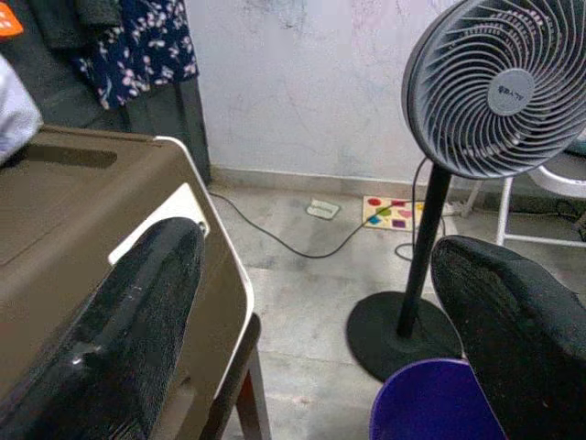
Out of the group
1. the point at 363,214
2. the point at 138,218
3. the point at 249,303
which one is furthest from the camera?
the point at 363,214

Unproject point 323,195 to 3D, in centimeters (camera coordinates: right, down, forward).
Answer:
(11.7, -10.6, 145.4)

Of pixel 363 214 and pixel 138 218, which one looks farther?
pixel 363 214

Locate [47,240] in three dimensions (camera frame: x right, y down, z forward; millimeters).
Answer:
(-139, 10, 207)

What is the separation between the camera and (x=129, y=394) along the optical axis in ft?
0.203

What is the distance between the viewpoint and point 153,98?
1097 mm

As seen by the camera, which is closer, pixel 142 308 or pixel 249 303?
pixel 142 308

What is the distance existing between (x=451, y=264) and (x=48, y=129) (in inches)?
14.43

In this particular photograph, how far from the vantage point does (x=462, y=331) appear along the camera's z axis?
8.7 cm

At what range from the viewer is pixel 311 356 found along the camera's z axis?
36.28 inches

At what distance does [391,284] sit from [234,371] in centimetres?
75.3

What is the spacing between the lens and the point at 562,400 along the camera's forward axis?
5.8cm

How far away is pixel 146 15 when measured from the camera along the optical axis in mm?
920

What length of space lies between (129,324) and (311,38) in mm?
1296

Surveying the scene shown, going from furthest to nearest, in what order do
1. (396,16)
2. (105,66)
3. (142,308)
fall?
(396,16) > (105,66) > (142,308)

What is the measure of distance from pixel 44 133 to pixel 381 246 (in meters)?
1.046

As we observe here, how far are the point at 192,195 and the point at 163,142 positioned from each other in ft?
0.163

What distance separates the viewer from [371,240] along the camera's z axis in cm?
125.3

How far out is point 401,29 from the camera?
1.138m

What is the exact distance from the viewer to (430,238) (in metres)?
0.755

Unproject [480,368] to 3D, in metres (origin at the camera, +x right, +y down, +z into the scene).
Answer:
(0.040, 0.031, 0.080)

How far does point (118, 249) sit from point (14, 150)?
15.9 centimetres

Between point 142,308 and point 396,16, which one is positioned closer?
point 142,308
